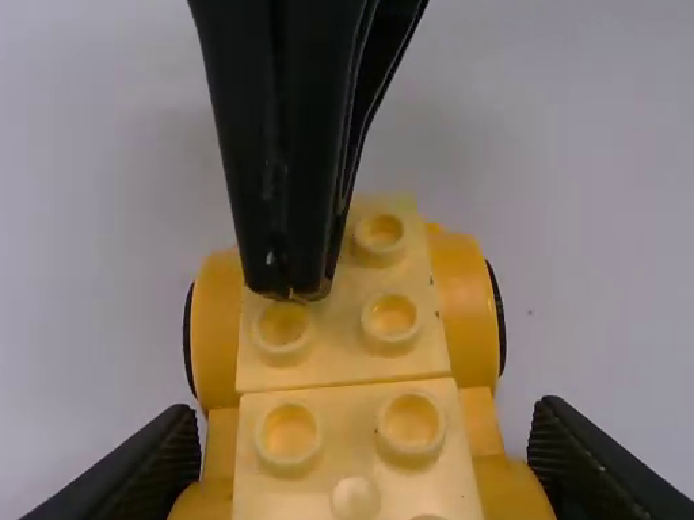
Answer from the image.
Q: Please report the distance between the lens and pixel [338, 14].
A: About 2.4 inches from the camera.
Q: What's the depth to pixel [381, 390]?
A: Depth: 3.1 inches.
Q: What distance is pixel [65, 8] from the camera at?
A: 9.5 inches or so.
Q: From the camera, how far is pixel [161, 20]?
A: Close to 9.0 inches.
Q: In this picture, how far from the camera is pixel [180, 348]?
A: I'd estimate 5.1 inches.
Q: Compute the norm of the vector from pixel [65, 8] to pixel [283, 88].
A: ~9.2 inches
Q: I'm checking: pixel [283, 88] further than 6 inches from the camera?
A: no
Q: depth from camera for pixel [438, 405]
A: Pixel [438, 405] sits about 2.9 inches away.
